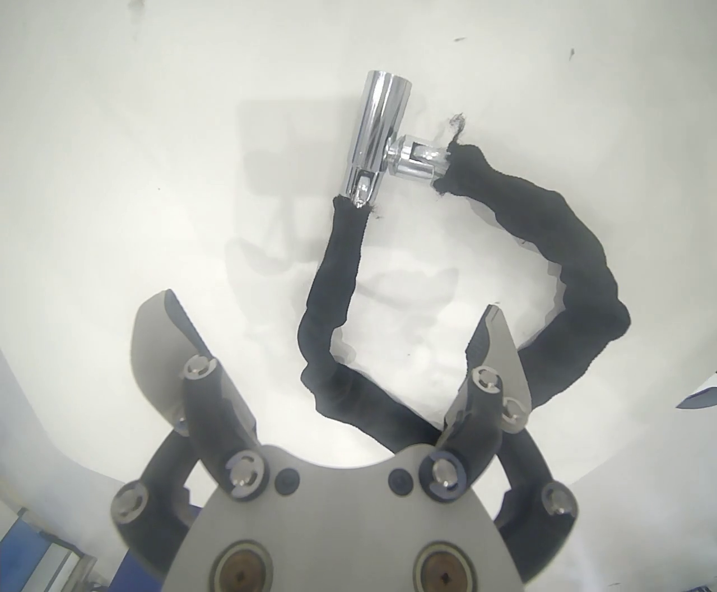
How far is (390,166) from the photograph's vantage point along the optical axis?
0.12 m

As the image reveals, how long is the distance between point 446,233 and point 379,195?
4.1 centimetres

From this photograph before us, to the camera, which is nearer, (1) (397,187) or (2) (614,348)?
(1) (397,187)

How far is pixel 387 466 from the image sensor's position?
0.06 meters

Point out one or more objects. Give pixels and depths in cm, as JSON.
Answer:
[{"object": "cylinder", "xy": [377, 137], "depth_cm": 11.4}]

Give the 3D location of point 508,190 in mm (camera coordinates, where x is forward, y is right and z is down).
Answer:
(114, 70, -47)

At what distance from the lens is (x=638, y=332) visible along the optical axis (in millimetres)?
161

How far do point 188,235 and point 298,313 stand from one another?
8.4cm

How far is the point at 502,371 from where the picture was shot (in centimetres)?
9.4

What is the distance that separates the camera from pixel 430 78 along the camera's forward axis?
0.368 feet

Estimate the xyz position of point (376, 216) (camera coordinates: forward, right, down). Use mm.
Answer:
(145, 15, -44)

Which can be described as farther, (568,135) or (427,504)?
(568,135)

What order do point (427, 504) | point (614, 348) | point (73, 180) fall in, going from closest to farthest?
point (427, 504)
point (73, 180)
point (614, 348)

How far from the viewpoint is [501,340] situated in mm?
103

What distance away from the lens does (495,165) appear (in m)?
0.13

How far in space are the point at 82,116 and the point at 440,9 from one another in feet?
0.61

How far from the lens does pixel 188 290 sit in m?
0.18

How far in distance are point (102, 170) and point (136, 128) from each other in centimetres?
3.6
